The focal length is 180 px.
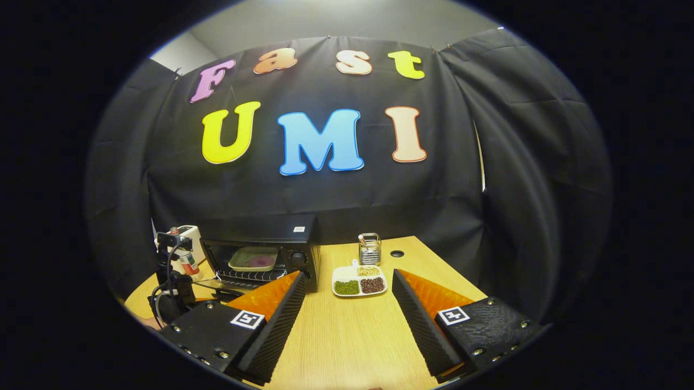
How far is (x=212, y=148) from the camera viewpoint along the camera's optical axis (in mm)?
651

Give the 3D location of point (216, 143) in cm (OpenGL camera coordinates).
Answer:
(-62.2, 28.8, -65.1)

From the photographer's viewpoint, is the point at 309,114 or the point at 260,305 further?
the point at 309,114

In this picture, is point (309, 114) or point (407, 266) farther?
point (309, 114)

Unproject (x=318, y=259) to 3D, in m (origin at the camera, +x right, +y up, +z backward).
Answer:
(-0.090, -0.231, -0.529)

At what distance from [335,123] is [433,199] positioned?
574mm

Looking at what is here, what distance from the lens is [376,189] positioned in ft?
2.401

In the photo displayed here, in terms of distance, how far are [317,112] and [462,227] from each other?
90.2 cm

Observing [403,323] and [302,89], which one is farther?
[302,89]

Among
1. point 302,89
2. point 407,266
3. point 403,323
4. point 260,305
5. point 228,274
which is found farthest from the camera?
point 302,89

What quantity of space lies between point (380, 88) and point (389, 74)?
0.134 metres

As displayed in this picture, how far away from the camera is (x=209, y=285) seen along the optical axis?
0.367 meters

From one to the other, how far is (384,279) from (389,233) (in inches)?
12.82

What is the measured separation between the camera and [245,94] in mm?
641

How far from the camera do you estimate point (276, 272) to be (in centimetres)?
42.4

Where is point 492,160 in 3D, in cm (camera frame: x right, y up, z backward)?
(66.6, 18.4, -60.2)

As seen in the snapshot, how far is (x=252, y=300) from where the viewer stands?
8.4 cm

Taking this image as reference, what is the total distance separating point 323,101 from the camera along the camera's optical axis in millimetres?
670

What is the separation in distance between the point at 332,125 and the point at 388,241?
0.613 m

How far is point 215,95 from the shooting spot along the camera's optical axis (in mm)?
614

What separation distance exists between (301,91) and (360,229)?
0.749 metres

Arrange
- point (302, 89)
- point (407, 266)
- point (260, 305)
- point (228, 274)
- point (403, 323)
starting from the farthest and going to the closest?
point (302, 89) > point (407, 266) > point (228, 274) > point (403, 323) > point (260, 305)

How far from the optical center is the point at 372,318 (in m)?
0.315
